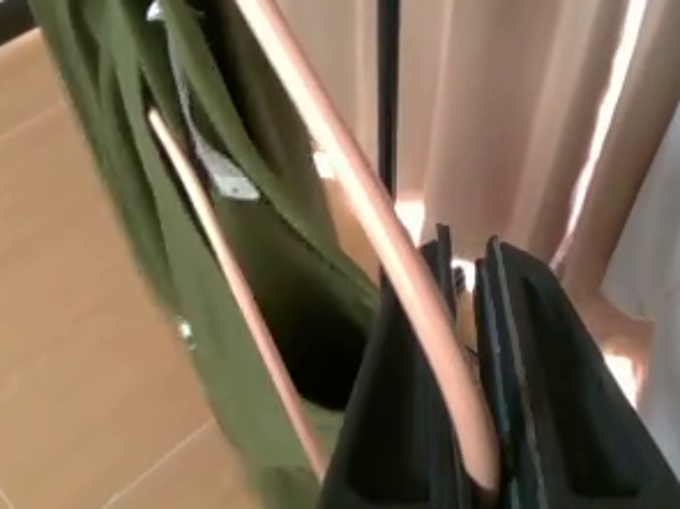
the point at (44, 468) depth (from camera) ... 130.5 centimetres
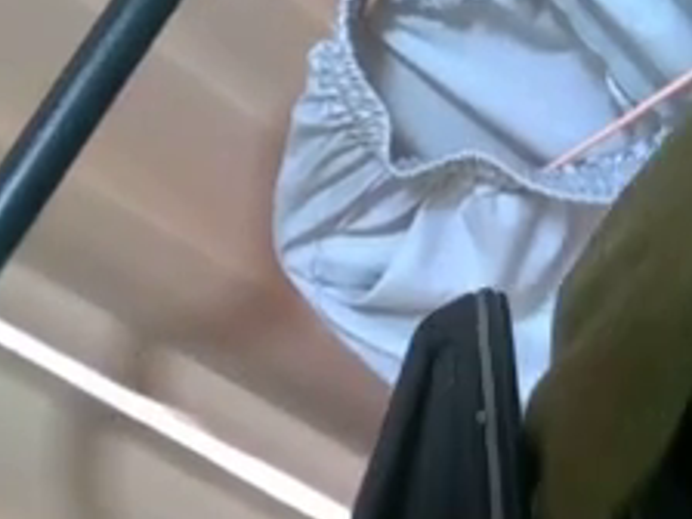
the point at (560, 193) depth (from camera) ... 54.2 centimetres
